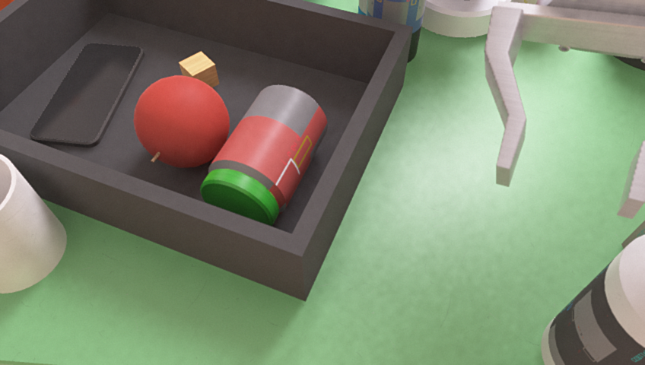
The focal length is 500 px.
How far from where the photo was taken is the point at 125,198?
1.207 ft

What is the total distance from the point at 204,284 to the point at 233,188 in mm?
86

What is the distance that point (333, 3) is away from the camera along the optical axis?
615 mm

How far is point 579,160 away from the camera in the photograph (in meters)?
0.467

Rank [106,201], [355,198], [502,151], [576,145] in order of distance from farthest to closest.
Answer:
[576,145]
[355,198]
[106,201]
[502,151]

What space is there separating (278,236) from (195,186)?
145mm

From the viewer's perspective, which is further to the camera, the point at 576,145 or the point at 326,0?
the point at 326,0

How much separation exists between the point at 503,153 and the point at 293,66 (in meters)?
0.381

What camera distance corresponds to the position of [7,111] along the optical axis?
0.504 metres

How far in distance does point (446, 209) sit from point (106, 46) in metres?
0.408

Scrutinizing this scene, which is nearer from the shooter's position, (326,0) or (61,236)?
(61,236)

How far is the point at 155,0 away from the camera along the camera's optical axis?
55.4 centimetres

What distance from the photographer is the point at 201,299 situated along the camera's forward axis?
1.273ft

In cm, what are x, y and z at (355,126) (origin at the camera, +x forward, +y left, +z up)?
(39.3, -2.6, 4.4)

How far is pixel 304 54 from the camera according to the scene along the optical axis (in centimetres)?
52.9

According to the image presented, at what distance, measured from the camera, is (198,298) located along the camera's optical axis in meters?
0.388

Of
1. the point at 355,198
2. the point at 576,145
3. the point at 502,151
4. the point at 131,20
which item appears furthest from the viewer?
the point at 131,20

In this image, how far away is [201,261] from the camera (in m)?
0.407

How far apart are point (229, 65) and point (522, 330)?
0.387 metres

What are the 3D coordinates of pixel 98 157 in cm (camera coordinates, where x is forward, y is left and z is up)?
(46.9, 21.1, 2.4)

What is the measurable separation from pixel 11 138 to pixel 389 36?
1.091 feet

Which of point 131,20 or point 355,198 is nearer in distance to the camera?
point 355,198

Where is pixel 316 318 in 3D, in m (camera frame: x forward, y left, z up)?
(0.378, 0.004, -0.104)
